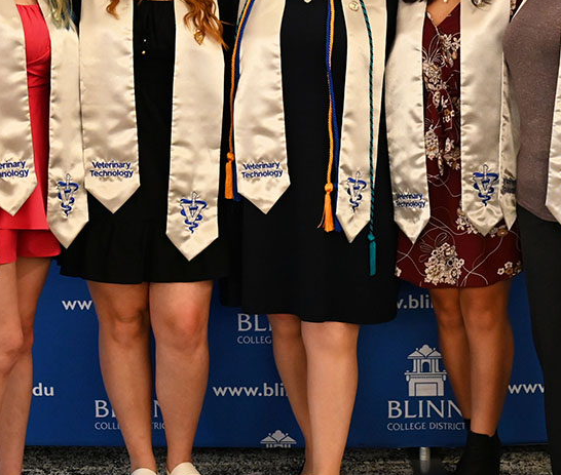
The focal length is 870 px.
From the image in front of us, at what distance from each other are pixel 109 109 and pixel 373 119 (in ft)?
2.14

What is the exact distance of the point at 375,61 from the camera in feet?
7.02

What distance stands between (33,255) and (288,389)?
0.76 metres

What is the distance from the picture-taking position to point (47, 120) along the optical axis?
213 centimetres

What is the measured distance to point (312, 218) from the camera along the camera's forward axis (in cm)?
214

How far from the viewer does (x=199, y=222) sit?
2.21 meters

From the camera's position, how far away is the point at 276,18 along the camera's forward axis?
2133 mm

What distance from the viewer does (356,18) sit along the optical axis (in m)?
2.13

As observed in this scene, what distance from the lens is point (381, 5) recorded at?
7.14ft

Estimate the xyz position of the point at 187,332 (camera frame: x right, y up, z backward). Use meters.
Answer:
(-0.24, -0.24, -2.27)

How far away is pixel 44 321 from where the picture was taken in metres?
2.79

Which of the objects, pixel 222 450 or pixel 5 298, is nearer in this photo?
pixel 5 298

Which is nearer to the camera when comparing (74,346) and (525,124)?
(525,124)

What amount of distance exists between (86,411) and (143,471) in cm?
52

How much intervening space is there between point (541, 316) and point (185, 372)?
0.92 meters

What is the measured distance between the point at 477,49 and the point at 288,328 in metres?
0.86

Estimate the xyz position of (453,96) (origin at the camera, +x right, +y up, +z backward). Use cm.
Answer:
(43, 35, -215)

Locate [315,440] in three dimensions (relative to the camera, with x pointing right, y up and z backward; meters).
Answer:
(0.09, -0.50, -2.19)

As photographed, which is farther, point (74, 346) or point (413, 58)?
point (74, 346)

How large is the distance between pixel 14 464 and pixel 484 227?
1331mm

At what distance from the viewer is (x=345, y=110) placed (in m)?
2.12
